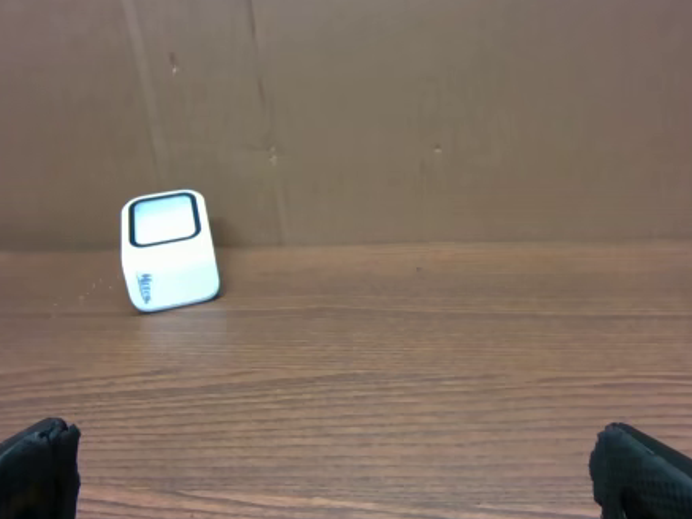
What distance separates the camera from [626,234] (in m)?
0.594

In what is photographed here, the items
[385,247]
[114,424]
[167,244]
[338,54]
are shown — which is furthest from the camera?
[385,247]

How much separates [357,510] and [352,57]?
44.6cm

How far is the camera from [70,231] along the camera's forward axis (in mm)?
703

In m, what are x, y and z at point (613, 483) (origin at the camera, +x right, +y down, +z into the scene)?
(0.046, 0.039, 0.088)

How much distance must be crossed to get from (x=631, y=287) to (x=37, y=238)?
0.746 meters

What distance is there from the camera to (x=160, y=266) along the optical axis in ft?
1.667

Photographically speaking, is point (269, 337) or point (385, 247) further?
point (385, 247)

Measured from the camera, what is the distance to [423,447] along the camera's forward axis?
1.105ft

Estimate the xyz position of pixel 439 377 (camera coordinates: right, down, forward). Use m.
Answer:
(0.073, 0.092, 0.399)

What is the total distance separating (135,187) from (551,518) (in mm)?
588

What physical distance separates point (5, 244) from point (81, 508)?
0.555m

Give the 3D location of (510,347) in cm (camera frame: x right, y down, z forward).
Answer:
(13.7, 7.3, 42.6)

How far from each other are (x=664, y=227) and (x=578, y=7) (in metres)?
0.265

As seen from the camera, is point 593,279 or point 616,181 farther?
point 616,181

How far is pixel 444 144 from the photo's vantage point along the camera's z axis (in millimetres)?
580

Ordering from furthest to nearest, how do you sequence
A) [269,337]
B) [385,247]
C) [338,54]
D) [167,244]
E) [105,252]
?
[105,252] > [385,247] > [338,54] > [167,244] > [269,337]

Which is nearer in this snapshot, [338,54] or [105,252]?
[338,54]

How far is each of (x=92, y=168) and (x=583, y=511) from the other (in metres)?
0.644

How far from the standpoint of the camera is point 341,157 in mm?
604

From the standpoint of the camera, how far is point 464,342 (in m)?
0.438

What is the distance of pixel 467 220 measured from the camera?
0.615m

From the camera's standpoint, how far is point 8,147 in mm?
661
